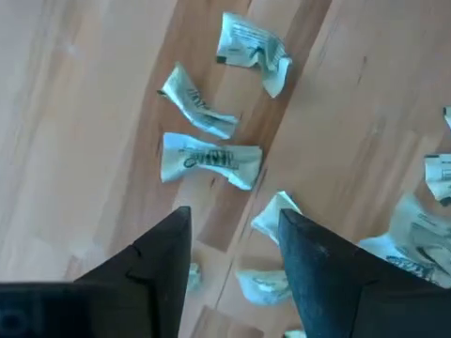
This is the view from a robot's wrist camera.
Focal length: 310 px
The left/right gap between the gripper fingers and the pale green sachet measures 0.012 m to the left.
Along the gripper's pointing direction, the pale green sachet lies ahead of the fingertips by 0.081 m.
